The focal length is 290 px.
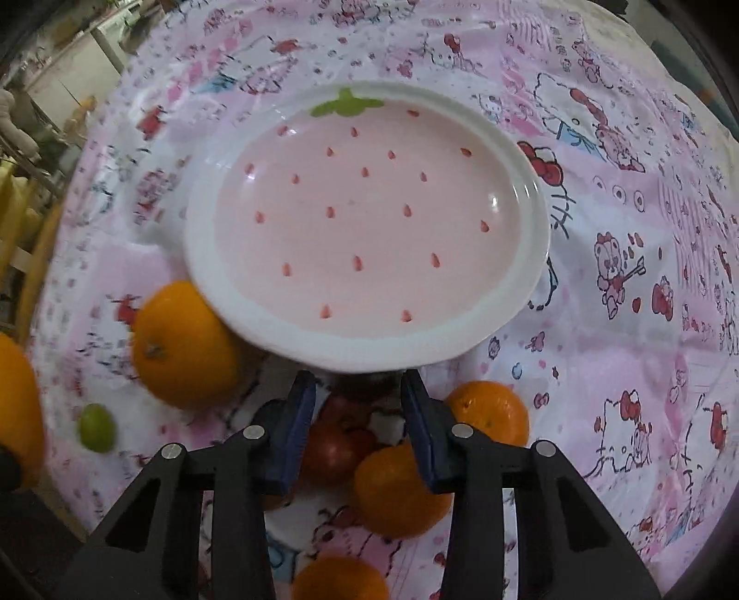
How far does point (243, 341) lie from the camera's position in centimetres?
12.0

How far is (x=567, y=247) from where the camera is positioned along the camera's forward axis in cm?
13.2

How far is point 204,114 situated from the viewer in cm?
17.3

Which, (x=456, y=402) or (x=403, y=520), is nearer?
(x=403, y=520)

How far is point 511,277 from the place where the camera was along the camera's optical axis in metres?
0.117

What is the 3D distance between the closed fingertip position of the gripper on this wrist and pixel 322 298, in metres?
0.045

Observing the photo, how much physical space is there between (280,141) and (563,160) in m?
0.206

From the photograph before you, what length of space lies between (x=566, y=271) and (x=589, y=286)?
19 millimetres

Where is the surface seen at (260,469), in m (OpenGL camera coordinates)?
(-0.027, -0.044, -0.066)

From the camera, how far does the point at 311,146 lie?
0.170 m

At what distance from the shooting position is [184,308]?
0.104 metres

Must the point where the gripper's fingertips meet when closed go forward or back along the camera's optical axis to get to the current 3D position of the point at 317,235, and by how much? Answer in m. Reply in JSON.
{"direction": "forward", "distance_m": 0.024}

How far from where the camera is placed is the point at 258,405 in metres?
0.131

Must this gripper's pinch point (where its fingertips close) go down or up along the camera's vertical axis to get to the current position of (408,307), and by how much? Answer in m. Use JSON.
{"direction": "up", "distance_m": 0.037}

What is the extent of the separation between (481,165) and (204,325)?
0.178m

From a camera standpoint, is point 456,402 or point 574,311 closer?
point 456,402

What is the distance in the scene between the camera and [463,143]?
159 mm

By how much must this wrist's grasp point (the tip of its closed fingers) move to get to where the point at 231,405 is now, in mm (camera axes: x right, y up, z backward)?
(-67, -14, -2)

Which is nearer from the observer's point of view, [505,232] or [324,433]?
[324,433]

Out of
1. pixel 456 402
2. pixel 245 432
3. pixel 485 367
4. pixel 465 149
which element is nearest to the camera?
pixel 245 432

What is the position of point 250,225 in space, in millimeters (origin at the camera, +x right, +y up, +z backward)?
(-62, 47, -152)

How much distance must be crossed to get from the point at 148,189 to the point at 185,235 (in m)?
0.099

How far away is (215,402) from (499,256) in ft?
0.515

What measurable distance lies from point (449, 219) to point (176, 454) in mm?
166

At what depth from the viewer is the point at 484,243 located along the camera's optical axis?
14.2cm

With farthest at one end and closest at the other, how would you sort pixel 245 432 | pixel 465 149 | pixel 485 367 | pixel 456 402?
pixel 465 149, pixel 485 367, pixel 456 402, pixel 245 432

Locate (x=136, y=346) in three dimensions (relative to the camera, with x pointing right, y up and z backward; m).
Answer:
(-0.097, -0.017, -0.097)
